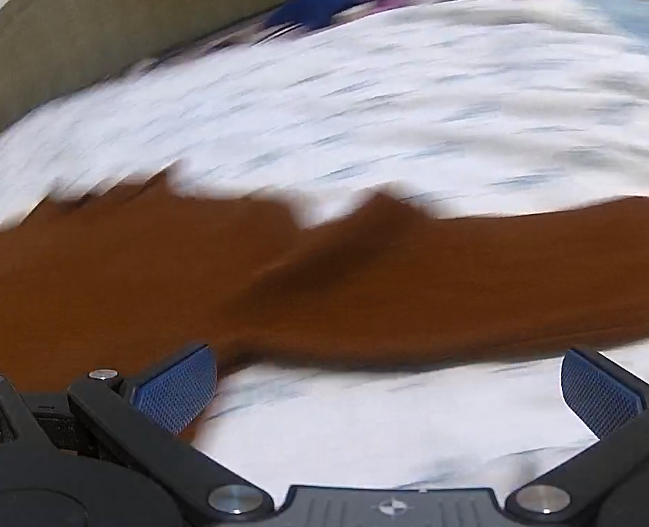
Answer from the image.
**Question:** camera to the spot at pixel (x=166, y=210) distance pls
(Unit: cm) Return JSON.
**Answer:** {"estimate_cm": 40.0}

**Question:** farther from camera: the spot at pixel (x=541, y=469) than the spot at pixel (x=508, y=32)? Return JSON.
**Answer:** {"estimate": false}

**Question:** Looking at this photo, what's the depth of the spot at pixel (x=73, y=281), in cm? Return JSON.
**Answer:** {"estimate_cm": 34.1}

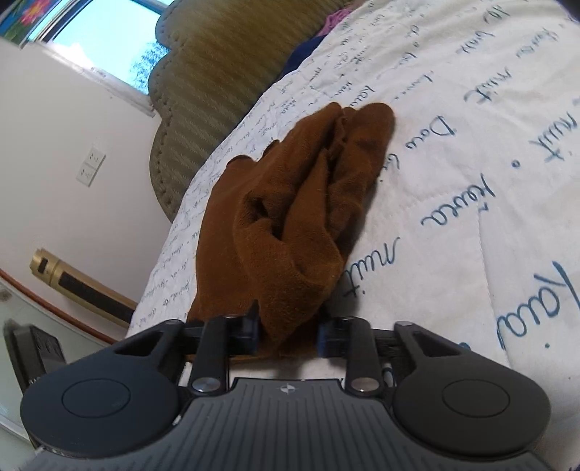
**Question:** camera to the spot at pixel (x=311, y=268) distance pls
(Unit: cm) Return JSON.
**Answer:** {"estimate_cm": 11.6}

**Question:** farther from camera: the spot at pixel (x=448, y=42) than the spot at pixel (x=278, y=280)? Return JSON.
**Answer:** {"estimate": true}

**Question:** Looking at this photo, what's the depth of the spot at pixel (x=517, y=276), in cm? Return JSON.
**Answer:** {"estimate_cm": 7.1}

